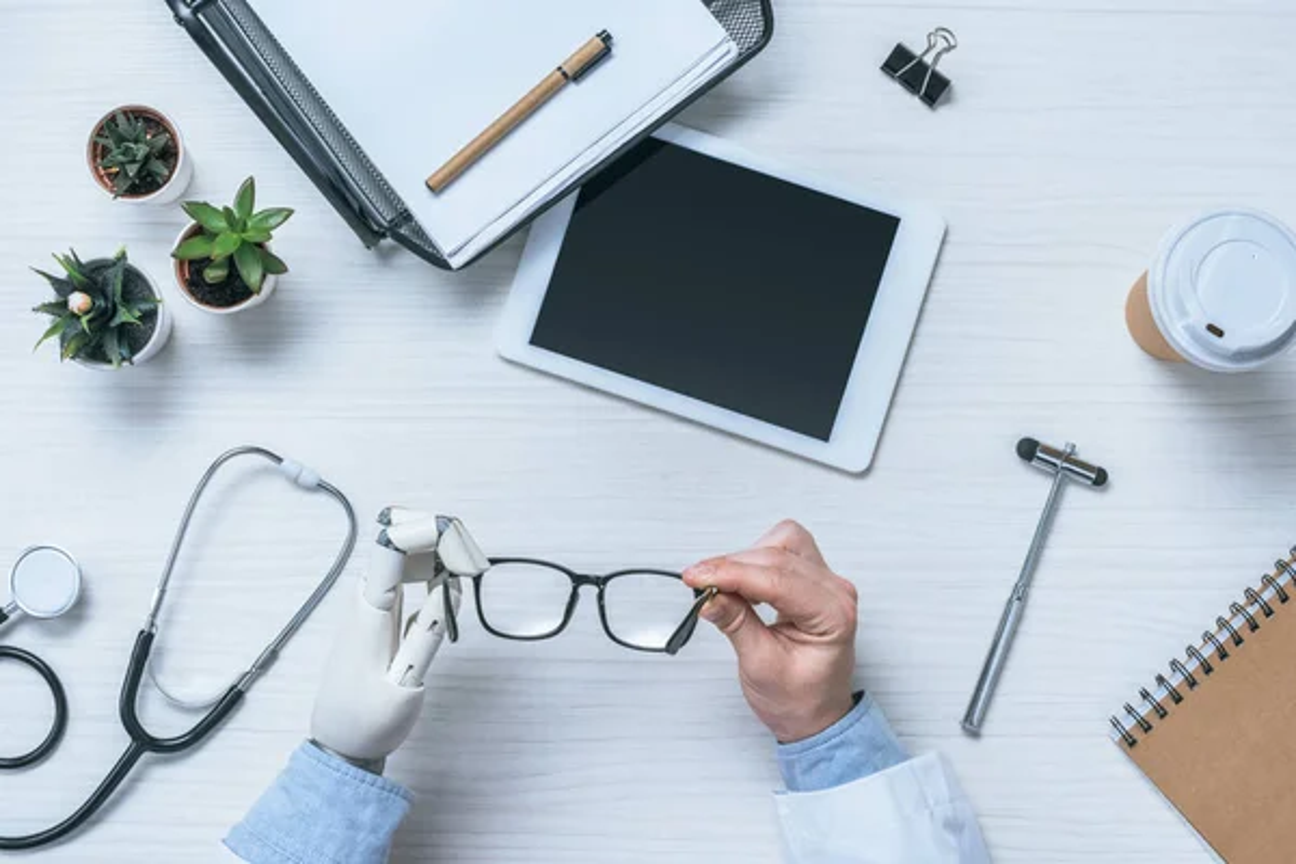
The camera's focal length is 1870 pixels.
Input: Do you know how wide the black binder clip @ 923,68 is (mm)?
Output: 40 millimeters
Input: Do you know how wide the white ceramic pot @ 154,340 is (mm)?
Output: 51 millimeters
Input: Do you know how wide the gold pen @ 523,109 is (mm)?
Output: 11 millimeters
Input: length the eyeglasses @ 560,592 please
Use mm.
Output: 154 millimeters
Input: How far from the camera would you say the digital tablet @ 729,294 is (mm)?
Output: 1127 millimeters
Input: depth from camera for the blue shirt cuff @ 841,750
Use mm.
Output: 1081 millimeters
